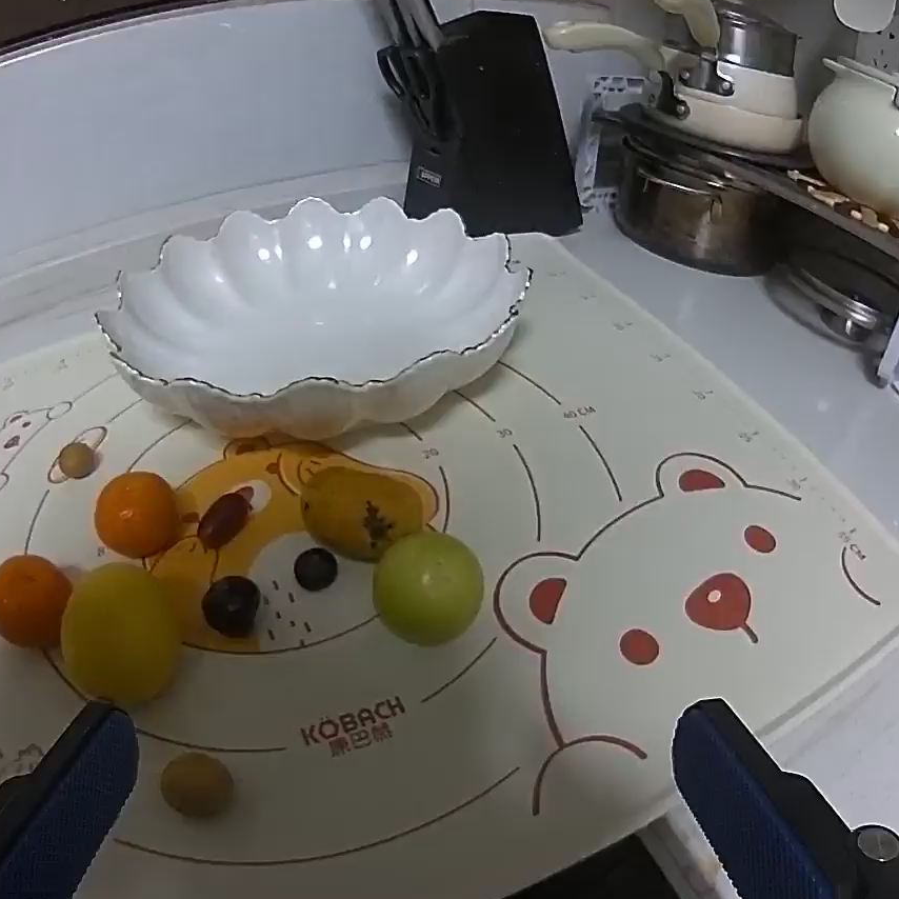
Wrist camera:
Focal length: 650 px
If a pointer landed on the green fruit seen at (426,581) when it was meant for the lemon seen at (117,624), which direction would correct it, right or left?
=> left
In image coordinates where x increases rightward, what sign, positive or negative, does the horizontal displacement from the lemon seen at (117,624) to the green fruit seen at (426,581) have?
=> positive
